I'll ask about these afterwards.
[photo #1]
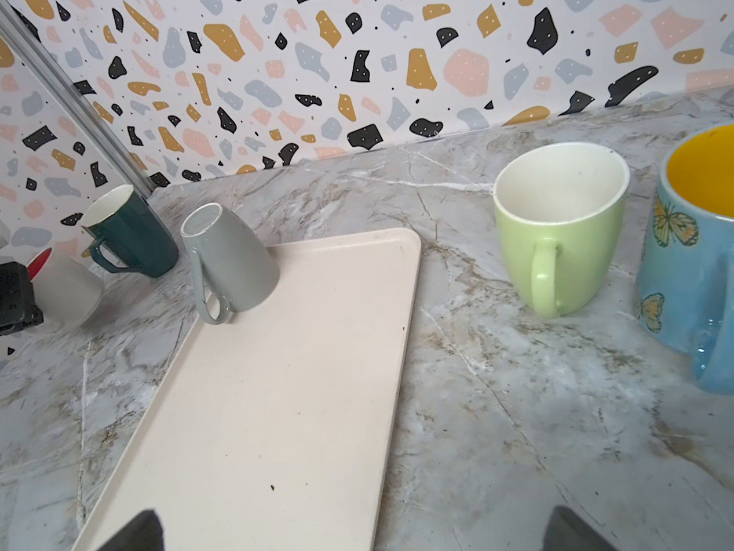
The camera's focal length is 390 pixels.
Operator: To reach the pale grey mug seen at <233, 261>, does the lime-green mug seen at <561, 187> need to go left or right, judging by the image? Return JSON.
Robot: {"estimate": "left"}
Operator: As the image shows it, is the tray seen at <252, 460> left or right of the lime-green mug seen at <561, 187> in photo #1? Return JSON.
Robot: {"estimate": "left"}
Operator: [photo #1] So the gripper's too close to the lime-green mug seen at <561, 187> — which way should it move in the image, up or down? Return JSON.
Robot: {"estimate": "down"}
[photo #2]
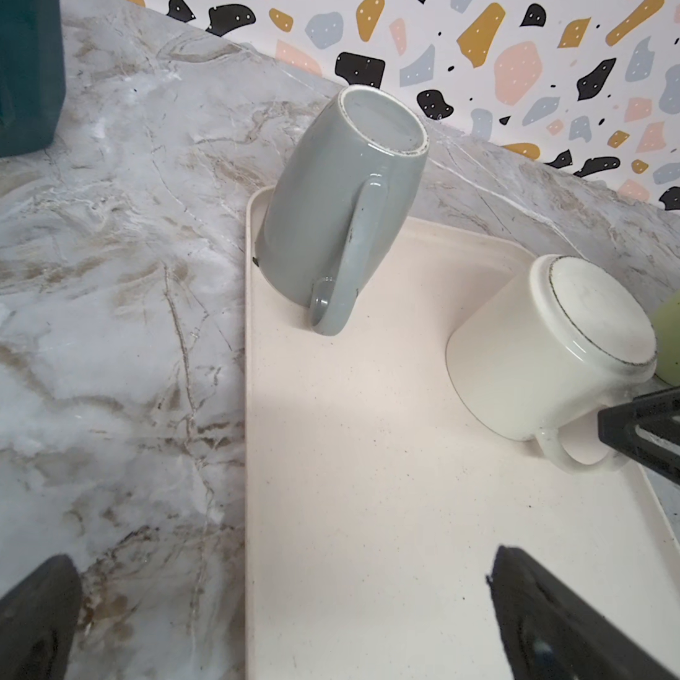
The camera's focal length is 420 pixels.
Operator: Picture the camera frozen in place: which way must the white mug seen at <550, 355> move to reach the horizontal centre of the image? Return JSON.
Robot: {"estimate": "left"}
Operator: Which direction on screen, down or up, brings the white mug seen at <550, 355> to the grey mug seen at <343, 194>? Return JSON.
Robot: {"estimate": "up"}
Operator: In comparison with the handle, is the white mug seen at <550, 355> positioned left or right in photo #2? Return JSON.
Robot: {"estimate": "right"}
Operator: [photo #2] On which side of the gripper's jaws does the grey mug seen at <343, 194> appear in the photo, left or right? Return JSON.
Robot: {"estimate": "right"}
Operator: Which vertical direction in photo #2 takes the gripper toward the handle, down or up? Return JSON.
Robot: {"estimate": "up"}
